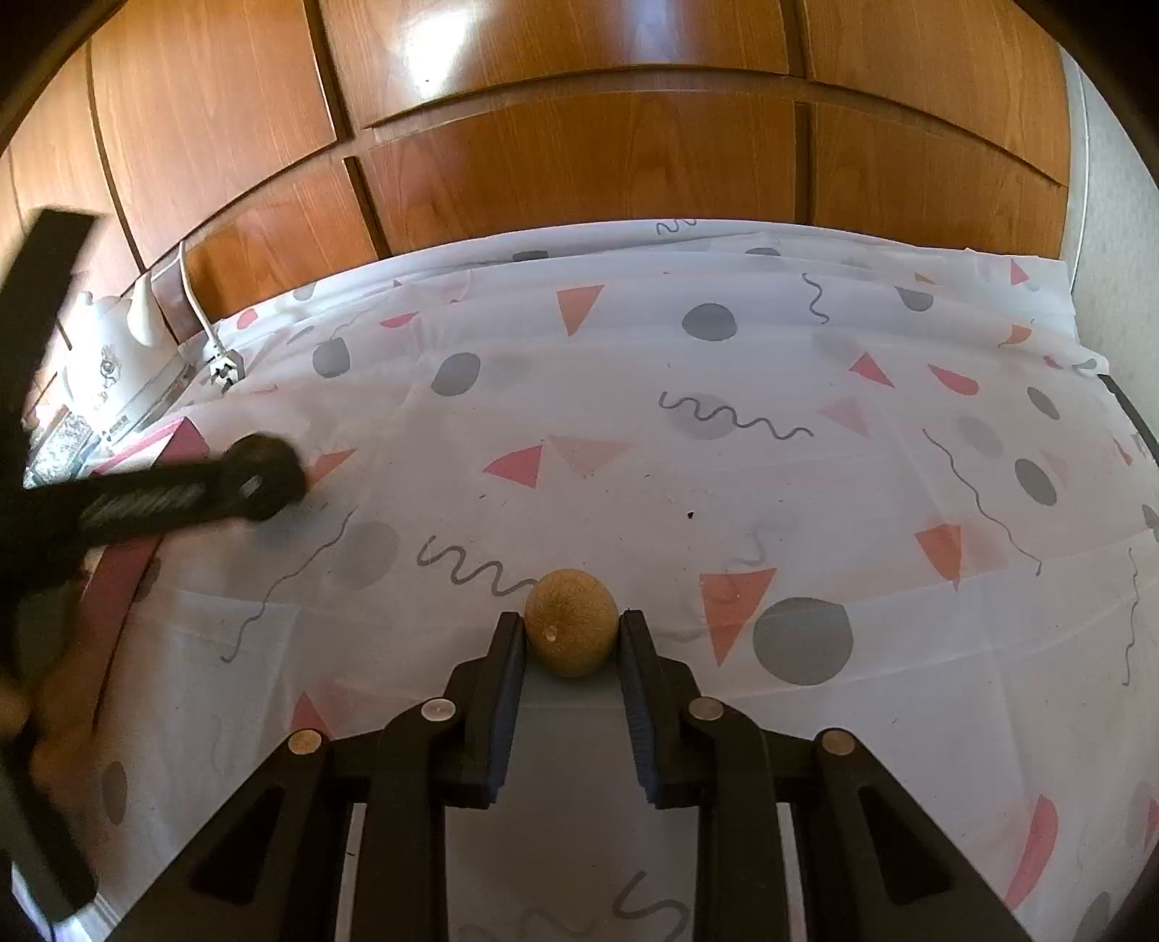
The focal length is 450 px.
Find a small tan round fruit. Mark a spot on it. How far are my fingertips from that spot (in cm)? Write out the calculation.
Where the fingertips would meet: pixel (572, 628), depth ≈ 12.9 cm
Small tan round fruit: pixel (569, 613), depth ≈ 10.9 cm
Forward = object depth − fingertip depth = 10.9 − 12.9 = -2.0 cm
Right of the fingertips ≈ -0.1 cm
Down from the fingertips ≈ -1.0 cm
Straight-line distance = √(forward² + right² + down²) = √((-2.0)² + (-0.1)² + (-1.0)²) = 2.2 cm
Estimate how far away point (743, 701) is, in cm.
10.2
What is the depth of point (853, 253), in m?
0.264
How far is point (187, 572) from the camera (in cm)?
15.9
